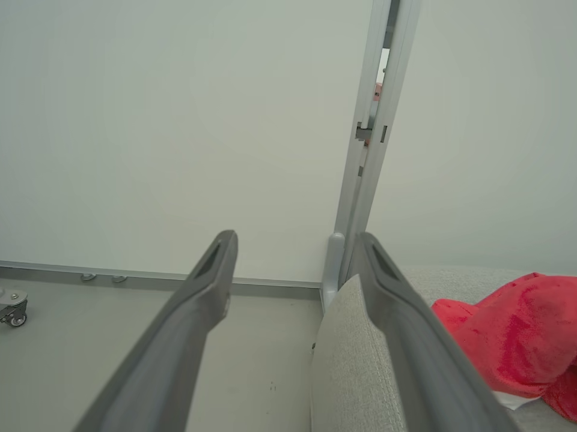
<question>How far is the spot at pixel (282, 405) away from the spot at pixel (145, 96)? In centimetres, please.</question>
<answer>63.5 cm</answer>
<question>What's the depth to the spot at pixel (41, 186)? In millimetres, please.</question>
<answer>623 mm</answer>
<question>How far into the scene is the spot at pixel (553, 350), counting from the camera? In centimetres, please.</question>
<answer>19.8 cm</answer>
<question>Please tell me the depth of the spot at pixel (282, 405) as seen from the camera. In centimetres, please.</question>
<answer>54.2 cm</answer>
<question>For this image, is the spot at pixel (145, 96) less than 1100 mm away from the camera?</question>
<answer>yes</answer>
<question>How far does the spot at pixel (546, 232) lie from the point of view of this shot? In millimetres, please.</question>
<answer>681 mm</answer>
